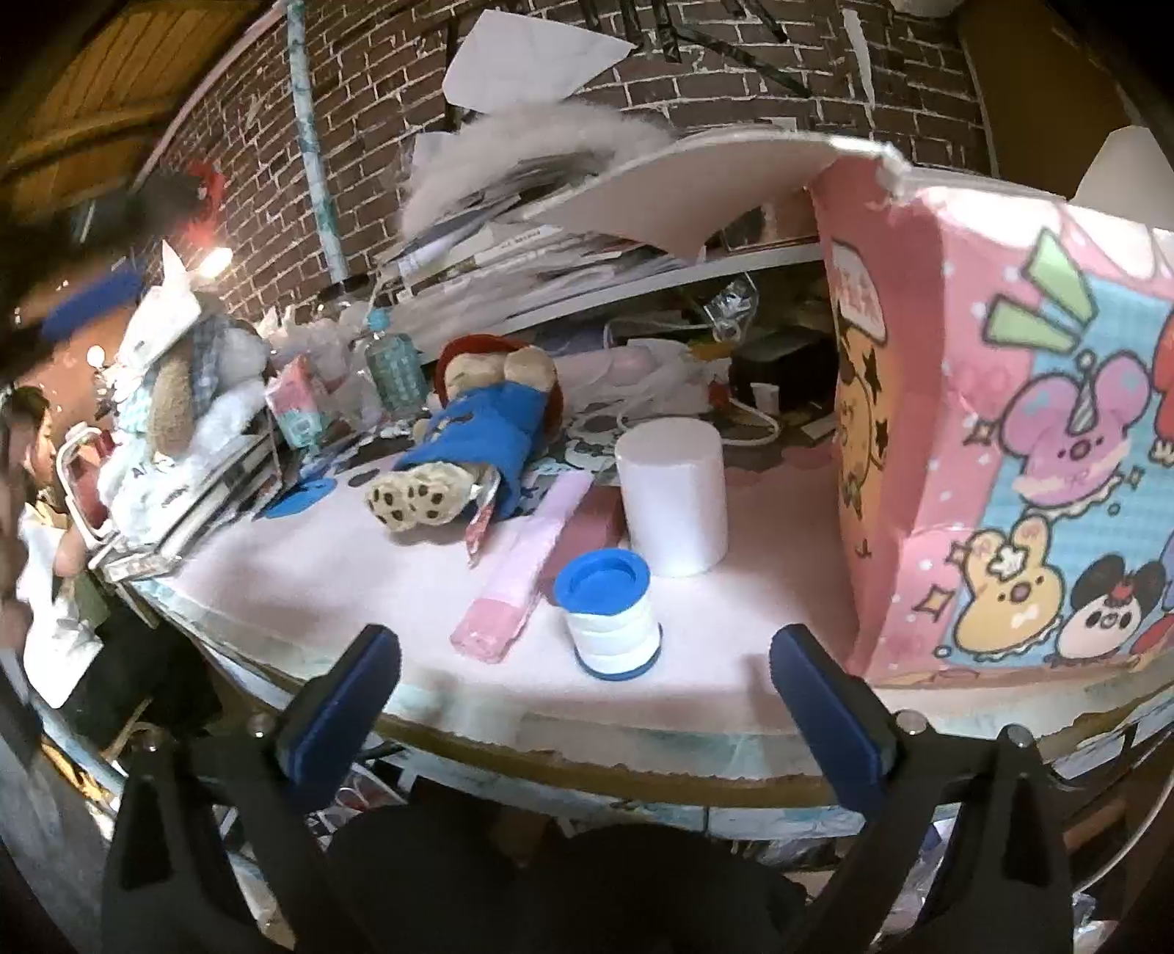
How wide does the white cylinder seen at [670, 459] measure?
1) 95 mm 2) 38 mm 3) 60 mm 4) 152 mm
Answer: 2) 38 mm
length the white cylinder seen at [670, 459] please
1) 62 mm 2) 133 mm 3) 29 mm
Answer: 1) 62 mm
